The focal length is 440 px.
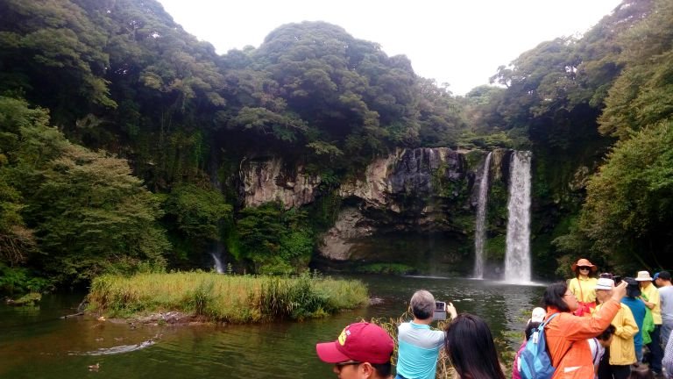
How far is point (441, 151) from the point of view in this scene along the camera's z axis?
27094 millimetres

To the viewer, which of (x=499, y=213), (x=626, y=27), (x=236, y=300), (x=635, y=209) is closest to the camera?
(x=236, y=300)

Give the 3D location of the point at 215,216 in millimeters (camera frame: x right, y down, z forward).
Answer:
(-6237, 1374, 22438)

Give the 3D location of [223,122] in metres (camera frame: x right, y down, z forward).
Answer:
(-6.51, -3.84, 25.03)

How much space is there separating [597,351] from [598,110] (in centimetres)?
2554

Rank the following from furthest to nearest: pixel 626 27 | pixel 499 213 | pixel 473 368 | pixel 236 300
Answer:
pixel 499 213, pixel 626 27, pixel 236 300, pixel 473 368

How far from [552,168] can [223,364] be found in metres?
24.4

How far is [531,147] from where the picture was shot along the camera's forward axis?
88.8ft

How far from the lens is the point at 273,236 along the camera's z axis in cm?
2428

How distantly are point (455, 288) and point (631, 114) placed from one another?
991 centimetres

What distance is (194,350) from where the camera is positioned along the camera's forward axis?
7.90 metres

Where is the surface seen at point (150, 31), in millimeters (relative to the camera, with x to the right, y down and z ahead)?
(-9597, -8151, 22500)

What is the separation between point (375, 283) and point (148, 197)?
36.2 feet

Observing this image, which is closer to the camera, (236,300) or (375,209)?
(236,300)

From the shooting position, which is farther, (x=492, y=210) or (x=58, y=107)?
(x=492, y=210)

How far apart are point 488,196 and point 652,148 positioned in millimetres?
14841

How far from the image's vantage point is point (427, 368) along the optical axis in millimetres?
3199

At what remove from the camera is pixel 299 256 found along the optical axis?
25.2 metres

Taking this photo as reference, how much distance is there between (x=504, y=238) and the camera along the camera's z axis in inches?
1046

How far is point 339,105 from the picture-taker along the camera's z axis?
2603 centimetres

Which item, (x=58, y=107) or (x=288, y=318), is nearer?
(x=288, y=318)

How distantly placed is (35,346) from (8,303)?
201 inches

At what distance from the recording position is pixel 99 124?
21.0 meters
